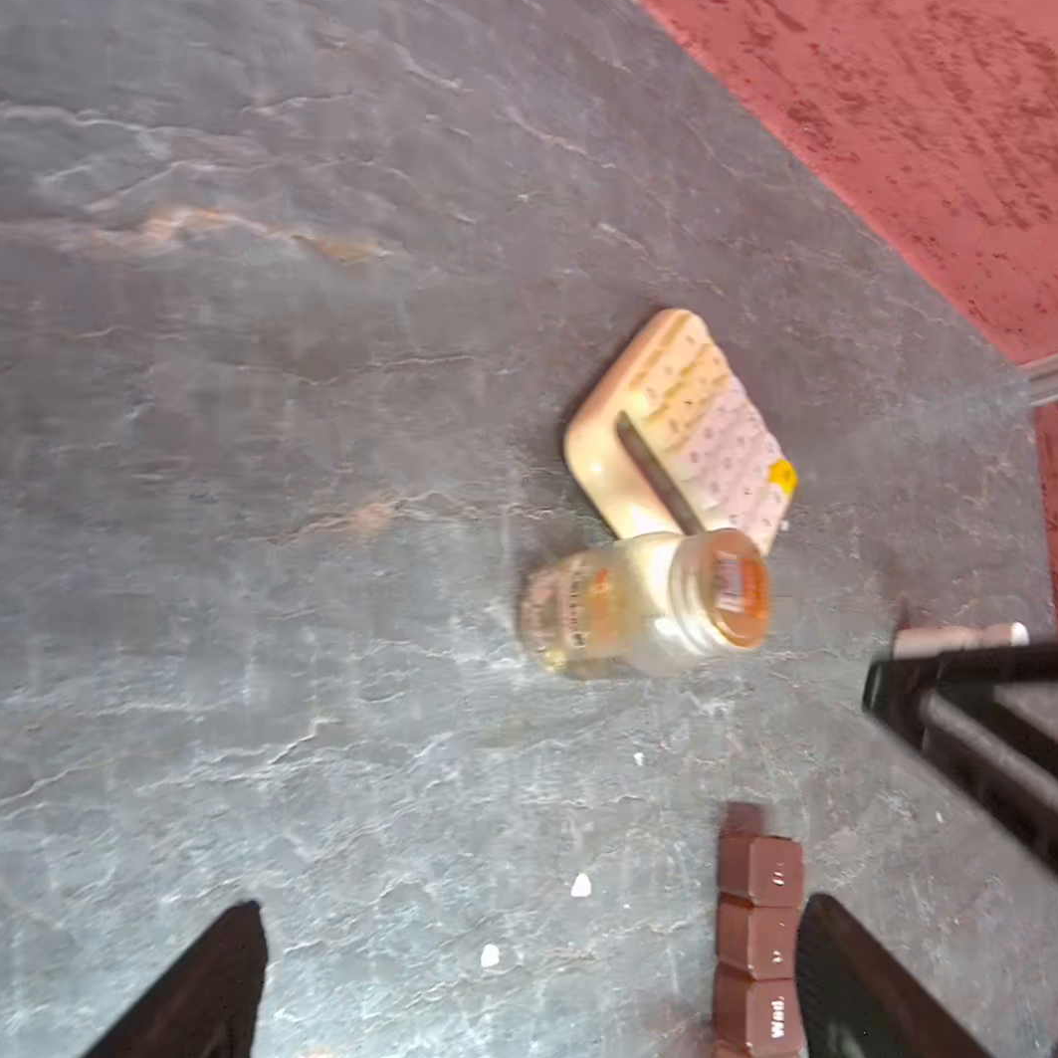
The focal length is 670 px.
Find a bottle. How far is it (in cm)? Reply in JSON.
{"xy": [660, 601], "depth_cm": 22.8}
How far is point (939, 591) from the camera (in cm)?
52.7
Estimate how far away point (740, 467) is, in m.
0.36
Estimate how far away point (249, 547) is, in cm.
22.7
